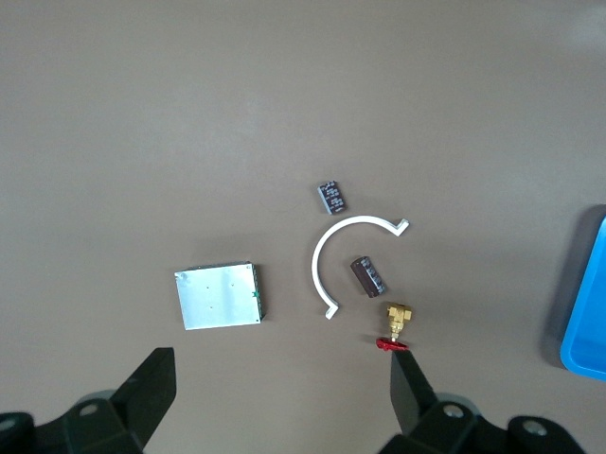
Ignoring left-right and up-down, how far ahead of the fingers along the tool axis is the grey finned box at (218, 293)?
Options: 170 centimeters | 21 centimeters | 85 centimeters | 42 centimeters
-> 42 centimeters
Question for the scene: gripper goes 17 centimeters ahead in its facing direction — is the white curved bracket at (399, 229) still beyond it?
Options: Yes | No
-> Yes
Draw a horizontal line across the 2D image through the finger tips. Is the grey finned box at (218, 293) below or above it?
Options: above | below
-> above
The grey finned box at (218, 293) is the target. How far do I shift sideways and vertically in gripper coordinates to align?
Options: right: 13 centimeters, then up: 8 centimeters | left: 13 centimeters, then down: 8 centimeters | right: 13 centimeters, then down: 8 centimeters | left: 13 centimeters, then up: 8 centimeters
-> left: 13 centimeters, then down: 8 centimeters
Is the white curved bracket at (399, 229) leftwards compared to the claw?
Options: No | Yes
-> No
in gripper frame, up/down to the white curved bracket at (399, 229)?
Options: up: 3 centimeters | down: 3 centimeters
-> up: 3 centimeters
